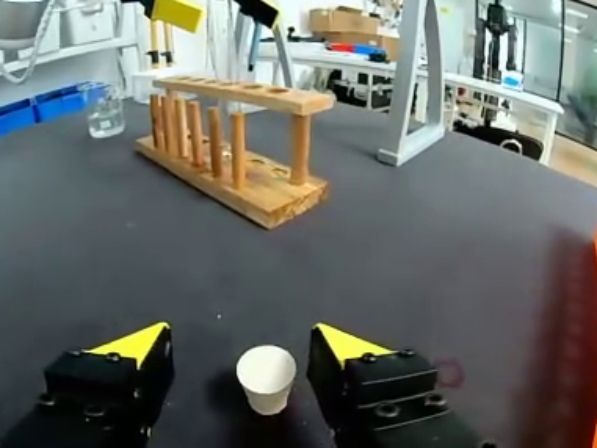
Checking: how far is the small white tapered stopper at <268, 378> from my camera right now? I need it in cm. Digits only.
10.5
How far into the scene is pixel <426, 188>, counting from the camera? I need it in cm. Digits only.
29.5
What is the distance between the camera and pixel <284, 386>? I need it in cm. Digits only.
10.3
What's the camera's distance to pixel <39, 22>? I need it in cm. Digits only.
25.4
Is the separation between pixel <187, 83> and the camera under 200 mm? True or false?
False
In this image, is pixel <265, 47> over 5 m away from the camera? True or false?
False
